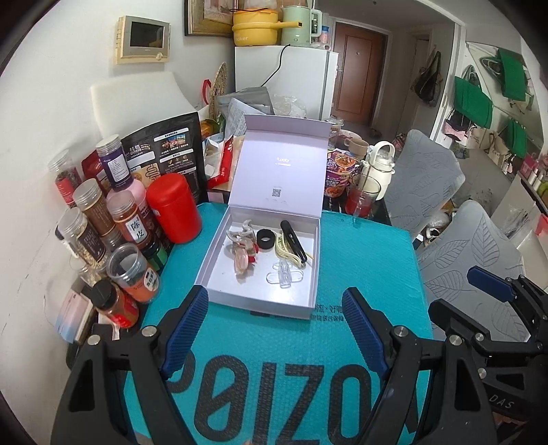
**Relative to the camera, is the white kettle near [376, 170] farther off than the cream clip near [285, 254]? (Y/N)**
Y

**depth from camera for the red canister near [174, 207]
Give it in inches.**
I'd say 16.3 in.

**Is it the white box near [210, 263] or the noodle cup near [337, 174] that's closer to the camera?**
The white box sits closer.

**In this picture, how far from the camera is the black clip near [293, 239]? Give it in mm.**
The camera is 467 mm from the black clip near [293, 239].

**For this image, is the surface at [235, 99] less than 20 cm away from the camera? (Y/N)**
N

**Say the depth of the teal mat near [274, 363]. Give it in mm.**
That's 321 mm.

